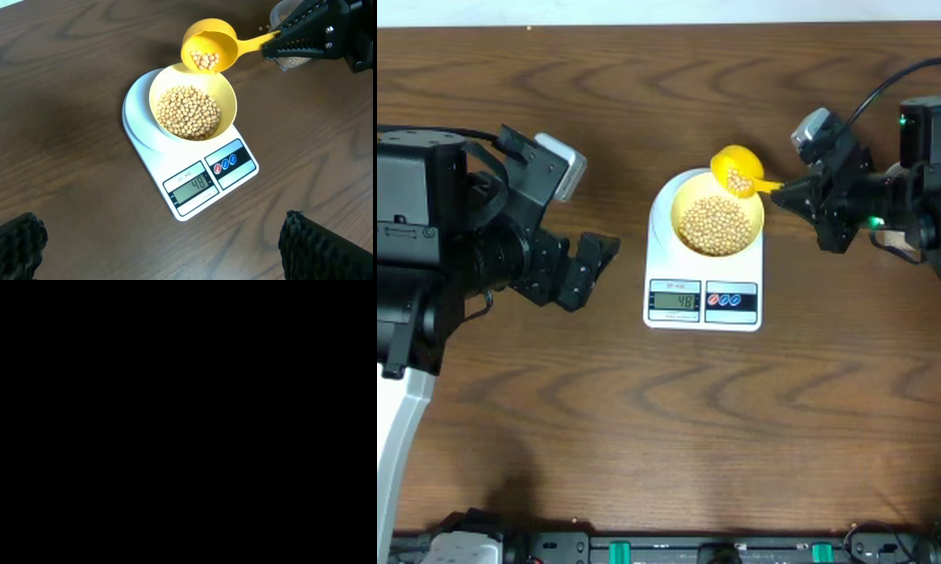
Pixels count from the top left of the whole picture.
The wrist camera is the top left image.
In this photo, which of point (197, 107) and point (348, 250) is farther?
point (197, 107)

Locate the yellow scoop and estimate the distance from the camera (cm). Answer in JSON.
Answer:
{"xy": [209, 48], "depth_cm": 29.6}

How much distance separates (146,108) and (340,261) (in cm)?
32.4

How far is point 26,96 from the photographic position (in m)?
0.380

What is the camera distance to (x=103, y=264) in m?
0.325

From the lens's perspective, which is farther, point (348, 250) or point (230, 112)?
point (230, 112)

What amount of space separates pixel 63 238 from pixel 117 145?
14.9 cm

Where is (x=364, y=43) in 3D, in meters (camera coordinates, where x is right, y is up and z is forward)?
(0.159, 0.087, 0.239)

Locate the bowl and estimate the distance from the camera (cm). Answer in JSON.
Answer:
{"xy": [229, 96], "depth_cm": 36.1}

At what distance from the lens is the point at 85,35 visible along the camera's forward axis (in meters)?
0.439

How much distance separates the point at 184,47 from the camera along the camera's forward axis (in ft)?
0.928

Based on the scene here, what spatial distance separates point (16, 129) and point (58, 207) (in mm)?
137

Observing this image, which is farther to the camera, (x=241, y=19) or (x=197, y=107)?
(x=241, y=19)

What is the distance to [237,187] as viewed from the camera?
399 mm

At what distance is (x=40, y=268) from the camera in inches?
12.14

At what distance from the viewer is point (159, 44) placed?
46.2 cm

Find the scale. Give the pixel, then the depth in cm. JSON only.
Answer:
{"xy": [156, 159], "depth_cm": 36.4}

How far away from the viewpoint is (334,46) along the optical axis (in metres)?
0.262

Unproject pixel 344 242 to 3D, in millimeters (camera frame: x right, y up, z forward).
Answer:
(45, -30, 76)

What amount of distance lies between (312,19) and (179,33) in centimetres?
28.3
